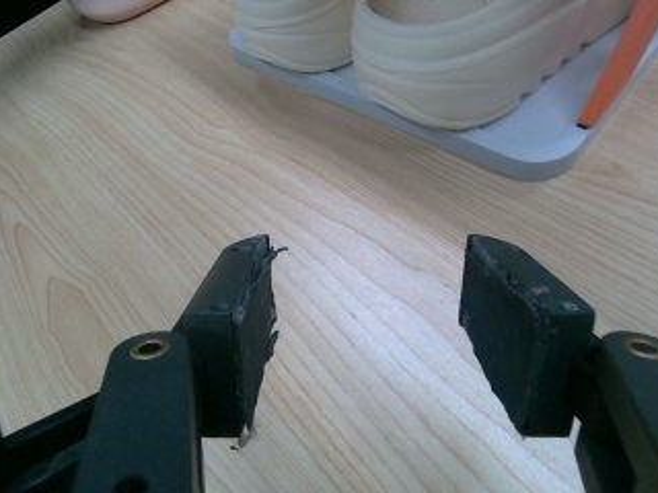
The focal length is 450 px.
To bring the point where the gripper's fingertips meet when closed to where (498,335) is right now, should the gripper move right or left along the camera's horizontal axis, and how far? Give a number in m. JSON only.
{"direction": "right", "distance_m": 0.023}

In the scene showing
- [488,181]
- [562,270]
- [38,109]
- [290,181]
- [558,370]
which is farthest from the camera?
[38,109]

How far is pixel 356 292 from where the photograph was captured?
7.65 inches

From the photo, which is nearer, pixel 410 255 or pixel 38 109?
pixel 410 255

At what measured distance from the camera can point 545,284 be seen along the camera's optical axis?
79mm

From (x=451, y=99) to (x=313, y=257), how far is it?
0.094m

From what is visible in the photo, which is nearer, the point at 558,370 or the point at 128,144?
the point at 558,370

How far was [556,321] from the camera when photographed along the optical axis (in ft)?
0.230

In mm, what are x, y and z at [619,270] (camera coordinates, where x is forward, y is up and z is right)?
(173, -9, 114)

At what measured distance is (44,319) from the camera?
22.7 centimetres

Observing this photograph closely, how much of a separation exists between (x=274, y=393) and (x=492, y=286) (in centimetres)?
11.7

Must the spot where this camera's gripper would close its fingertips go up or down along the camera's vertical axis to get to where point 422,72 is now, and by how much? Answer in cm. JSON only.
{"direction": "up", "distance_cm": 8.0}

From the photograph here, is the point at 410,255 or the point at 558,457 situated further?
the point at 410,255

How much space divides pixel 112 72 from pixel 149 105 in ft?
0.219

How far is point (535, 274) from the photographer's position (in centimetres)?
8.2

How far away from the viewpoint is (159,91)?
1.032 ft

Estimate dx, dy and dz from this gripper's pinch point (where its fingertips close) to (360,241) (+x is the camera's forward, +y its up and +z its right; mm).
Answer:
(95, 9, 5)

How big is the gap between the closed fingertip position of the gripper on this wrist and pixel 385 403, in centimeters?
7.6

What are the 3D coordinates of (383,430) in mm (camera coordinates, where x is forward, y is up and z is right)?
(162, -67, 20)

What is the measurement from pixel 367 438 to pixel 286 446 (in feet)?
0.100

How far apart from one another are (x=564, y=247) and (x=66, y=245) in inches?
10.03

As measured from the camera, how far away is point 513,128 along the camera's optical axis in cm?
20.8

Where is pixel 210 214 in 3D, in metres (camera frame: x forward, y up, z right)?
(0.239, 0.017, -0.063)

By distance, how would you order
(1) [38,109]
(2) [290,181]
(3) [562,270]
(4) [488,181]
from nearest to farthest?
(3) [562,270], (4) [488,181], (2) [290,181], (1) [38,109]

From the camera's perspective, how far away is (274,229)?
0.734 ft

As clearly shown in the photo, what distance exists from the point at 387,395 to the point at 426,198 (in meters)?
0.094

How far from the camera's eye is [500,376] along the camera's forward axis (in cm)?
8.5
